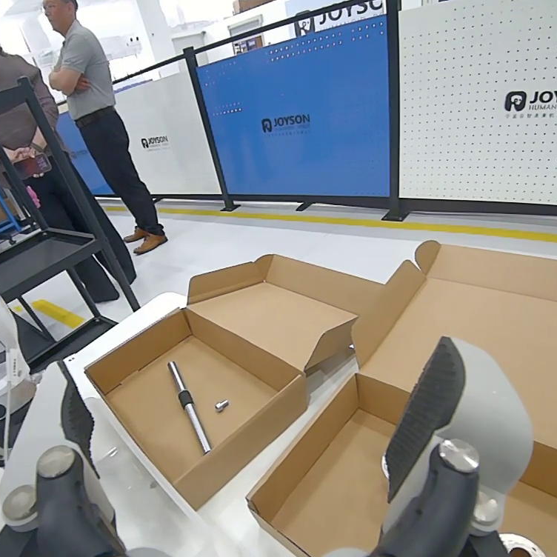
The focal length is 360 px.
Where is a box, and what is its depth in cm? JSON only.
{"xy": [218, 365], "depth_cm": 60.3}
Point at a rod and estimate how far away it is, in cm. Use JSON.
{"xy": [186, 400], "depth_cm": 54.3}
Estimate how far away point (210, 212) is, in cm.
298.1
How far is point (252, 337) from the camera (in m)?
0.601
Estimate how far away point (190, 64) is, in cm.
236.4
